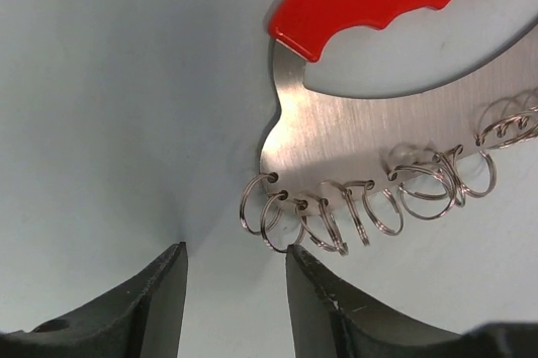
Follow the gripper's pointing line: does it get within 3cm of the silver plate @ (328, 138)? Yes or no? no
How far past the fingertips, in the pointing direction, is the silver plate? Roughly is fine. approximately 3cm
